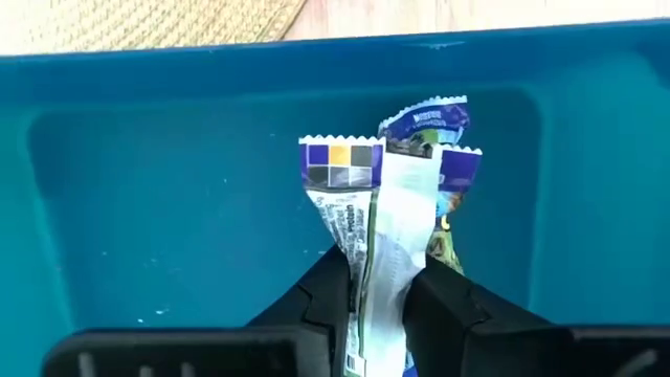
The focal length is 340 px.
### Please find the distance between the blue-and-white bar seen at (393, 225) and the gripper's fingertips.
0.028 meters

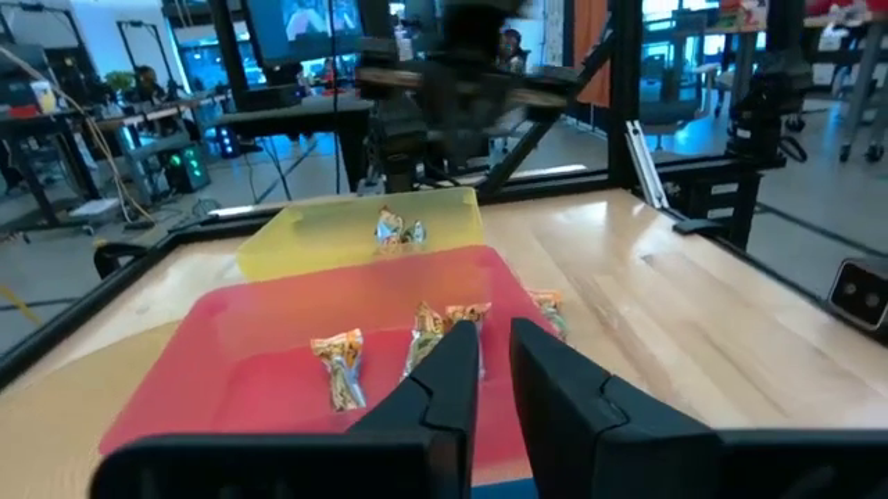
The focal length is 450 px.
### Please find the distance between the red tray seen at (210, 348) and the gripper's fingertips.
0.332 meters

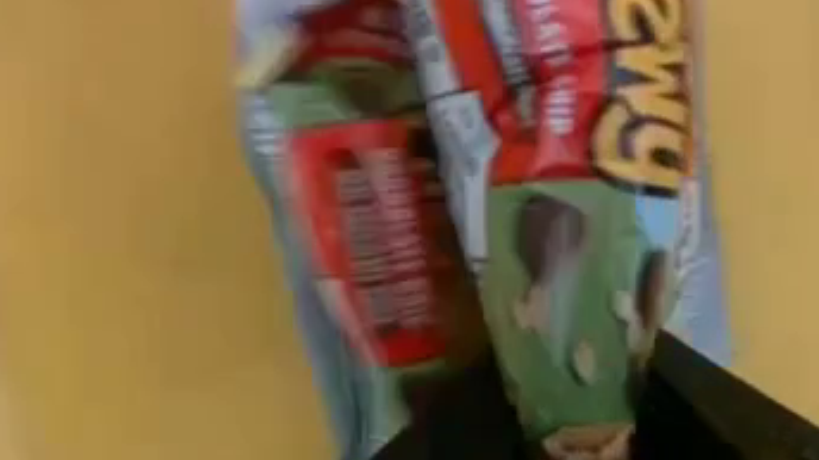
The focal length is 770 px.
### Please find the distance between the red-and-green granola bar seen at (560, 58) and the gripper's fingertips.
0.047 meters

